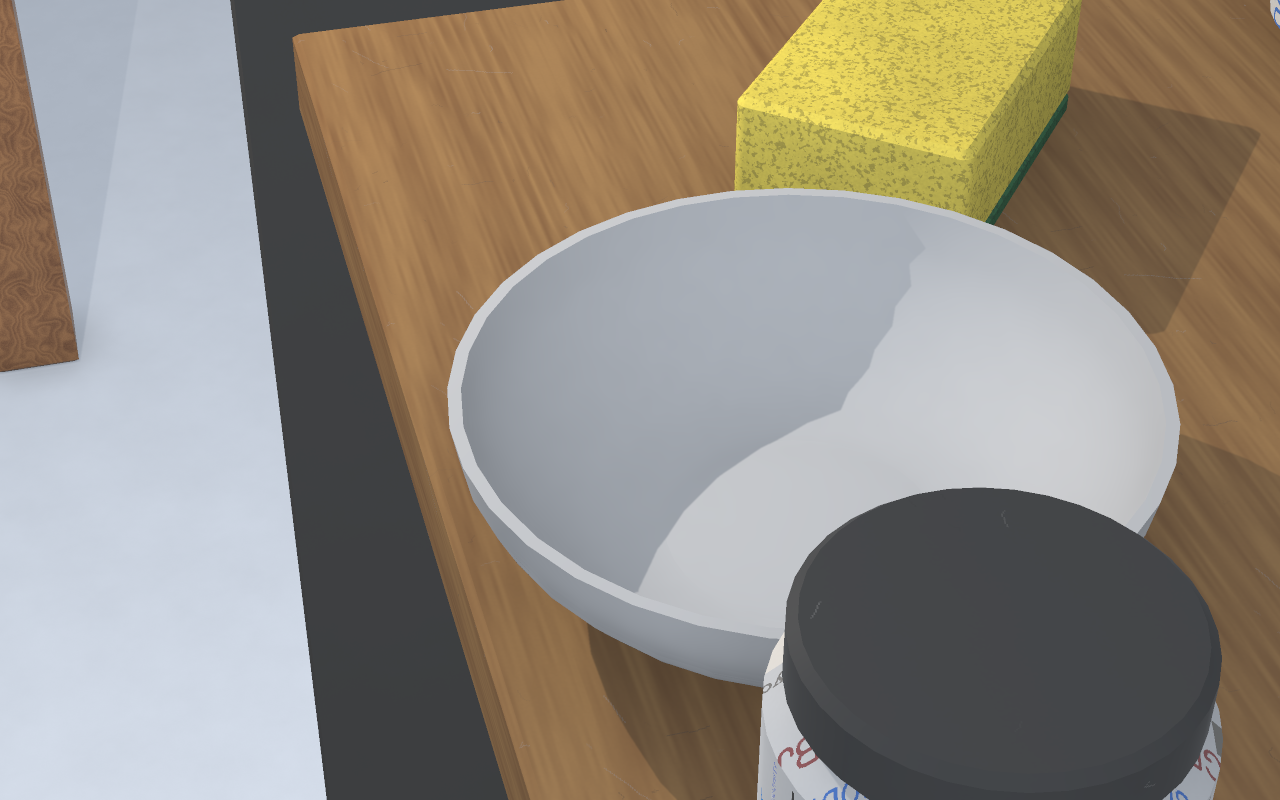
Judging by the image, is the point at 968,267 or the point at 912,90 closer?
the point at 968,267

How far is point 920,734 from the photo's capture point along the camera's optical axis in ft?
1.129

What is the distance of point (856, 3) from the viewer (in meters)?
0.643

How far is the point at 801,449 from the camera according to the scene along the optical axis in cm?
54.4

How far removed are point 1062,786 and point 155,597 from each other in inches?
50.20

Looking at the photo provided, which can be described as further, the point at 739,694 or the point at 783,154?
the point at 783,154

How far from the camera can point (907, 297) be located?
558 millimetres

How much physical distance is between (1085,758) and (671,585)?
6.95 inches

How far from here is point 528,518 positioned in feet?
1.649

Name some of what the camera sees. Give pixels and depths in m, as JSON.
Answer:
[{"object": "bowl", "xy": [784, 401], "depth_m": 0.557}]

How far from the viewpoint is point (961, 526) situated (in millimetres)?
382

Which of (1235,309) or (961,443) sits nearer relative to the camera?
(961,443)

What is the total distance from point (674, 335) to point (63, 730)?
0.996 meters

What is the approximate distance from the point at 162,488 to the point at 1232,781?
1.261 m

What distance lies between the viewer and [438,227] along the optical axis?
62.6 cm

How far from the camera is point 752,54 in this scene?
0.701 metres

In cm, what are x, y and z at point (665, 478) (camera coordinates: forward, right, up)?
(53.5, 0.6, -1.9)

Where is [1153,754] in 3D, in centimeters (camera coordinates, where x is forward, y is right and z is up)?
(34.3, 7.8, -5.4)
